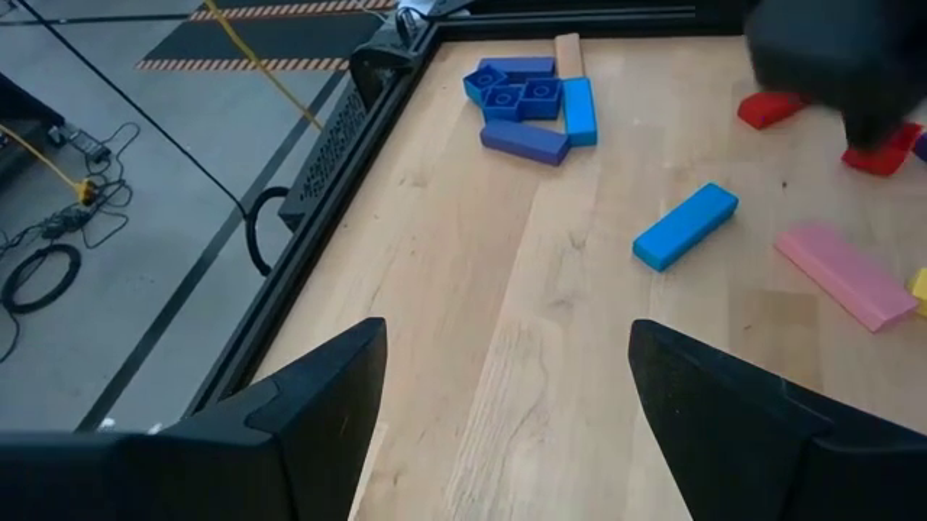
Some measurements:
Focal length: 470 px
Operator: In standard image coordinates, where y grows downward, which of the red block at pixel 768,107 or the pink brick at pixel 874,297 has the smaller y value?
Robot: the red block
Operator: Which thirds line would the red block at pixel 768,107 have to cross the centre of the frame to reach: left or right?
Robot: left
